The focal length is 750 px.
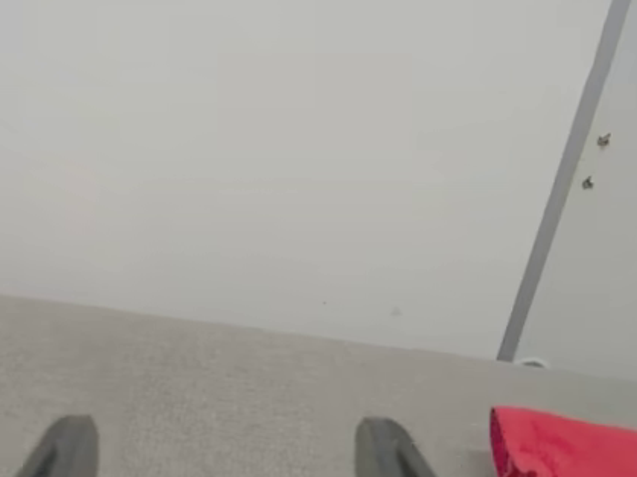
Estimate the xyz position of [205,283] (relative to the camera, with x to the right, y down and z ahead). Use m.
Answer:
(-0.101, 0.041, 0.666)

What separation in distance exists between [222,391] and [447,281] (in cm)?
36.0

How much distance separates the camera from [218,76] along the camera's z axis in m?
0.614

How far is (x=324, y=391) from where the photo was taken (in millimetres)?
401

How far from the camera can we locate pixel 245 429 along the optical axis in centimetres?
34.7

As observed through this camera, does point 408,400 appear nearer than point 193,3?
Yes

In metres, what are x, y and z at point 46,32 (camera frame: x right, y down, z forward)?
(-0.213, -0.161, 0.583)

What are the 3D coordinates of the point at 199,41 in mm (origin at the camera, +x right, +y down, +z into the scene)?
(-95, -154, 604)

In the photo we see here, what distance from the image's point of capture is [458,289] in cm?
70.0

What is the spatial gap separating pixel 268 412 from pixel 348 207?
321mm

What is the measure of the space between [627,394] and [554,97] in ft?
0.861

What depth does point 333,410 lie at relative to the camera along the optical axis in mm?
383

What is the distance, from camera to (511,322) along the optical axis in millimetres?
723

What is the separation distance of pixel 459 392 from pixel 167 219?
12.17 inches

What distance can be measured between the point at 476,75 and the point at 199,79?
0.730ft

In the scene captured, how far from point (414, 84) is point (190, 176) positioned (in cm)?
19.6

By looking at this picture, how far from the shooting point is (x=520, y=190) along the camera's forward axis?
67.9 centimetres

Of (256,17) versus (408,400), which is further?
(256,17)

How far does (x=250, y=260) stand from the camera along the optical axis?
2.182 ft

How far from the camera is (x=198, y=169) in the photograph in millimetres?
635

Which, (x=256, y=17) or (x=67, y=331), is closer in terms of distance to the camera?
(x=67, y=331)
